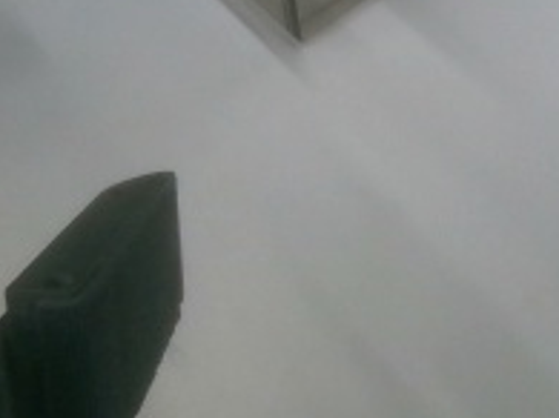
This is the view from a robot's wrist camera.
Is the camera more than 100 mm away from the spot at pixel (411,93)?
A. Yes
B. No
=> A
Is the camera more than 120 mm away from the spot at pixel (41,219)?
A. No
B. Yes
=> B
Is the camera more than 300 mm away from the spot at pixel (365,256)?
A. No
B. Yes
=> A
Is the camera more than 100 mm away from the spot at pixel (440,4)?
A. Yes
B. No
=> A
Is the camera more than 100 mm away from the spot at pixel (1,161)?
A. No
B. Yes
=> B
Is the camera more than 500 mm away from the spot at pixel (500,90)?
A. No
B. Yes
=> A
